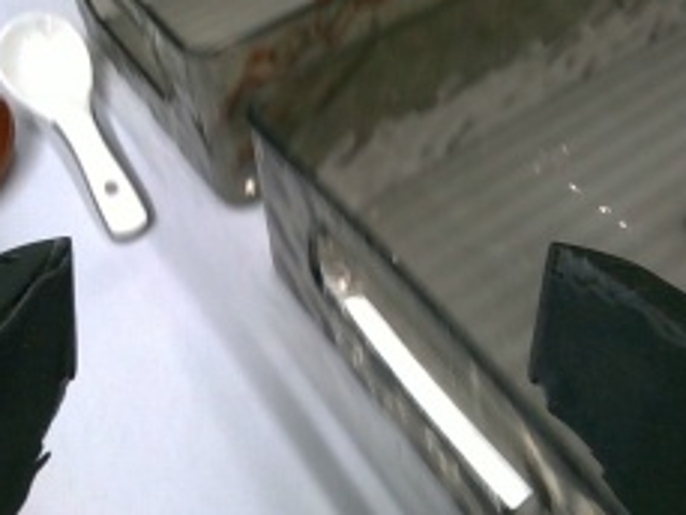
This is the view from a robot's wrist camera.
The z-distance from the camera to point (136, 471) is 19.4cm.
From point (636, 130) to point (660, 390) it is 21.5cm.
In this image, the depth of point (205, 381) is roughly 21.0cm.
The distance between the lens and point (85, 88) is 27.7cm.
The range from the camera to point (660, 390) is 7.9cm.
Seen from the camera, point (684, 211) lies at a depth of 24.7cm.
